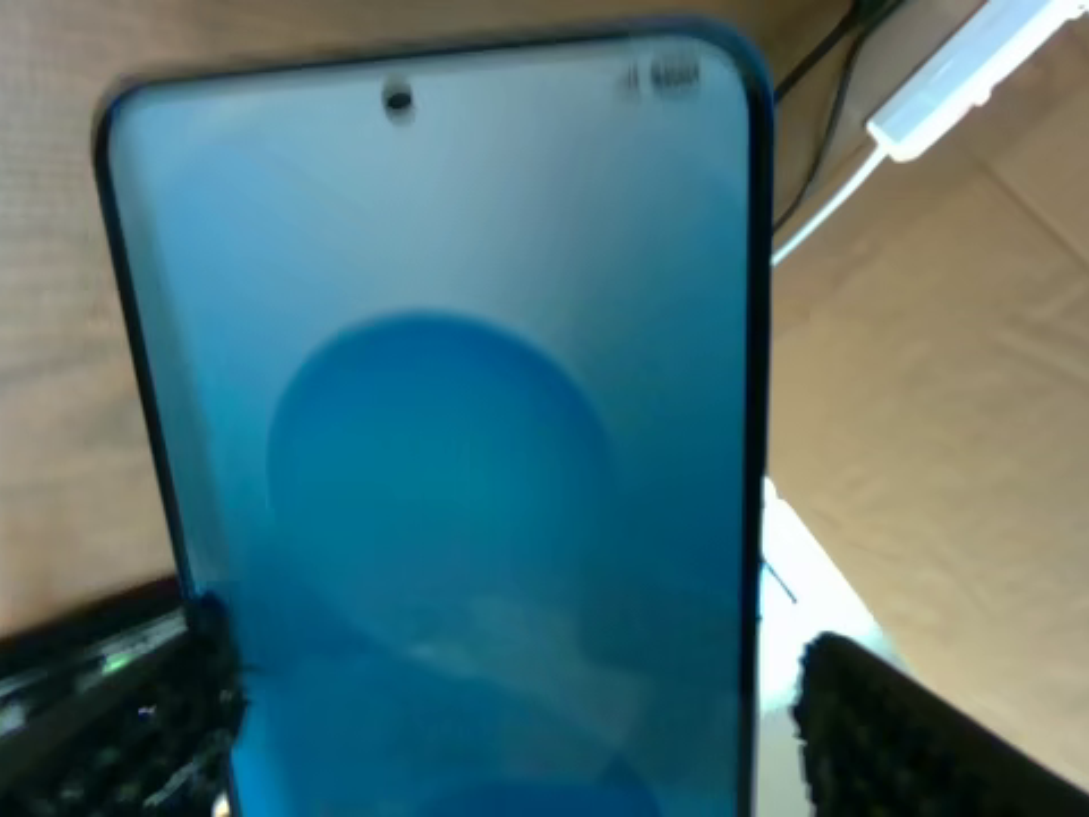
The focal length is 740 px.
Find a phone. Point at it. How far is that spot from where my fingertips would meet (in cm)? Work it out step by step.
Where the fingertips would meet: at (517, 671), depth ≈ 9.5 cm
Phone: at (441, 234), depth ≈ 7.9 cm
Forward = object depth - fingertip depth = 7.9 - 9.5 = -1.6 cm
Right of the fingertips ≈ -0.8 cm
Down from the fingertips ≈ -5.2 cm
Distance = √(forward² + right² + down²) = √((-1.6)² + (-0.8)² + (-5.2)²) = 5.5 cm
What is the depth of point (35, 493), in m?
0.24
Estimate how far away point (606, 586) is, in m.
0.09
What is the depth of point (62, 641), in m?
0.33
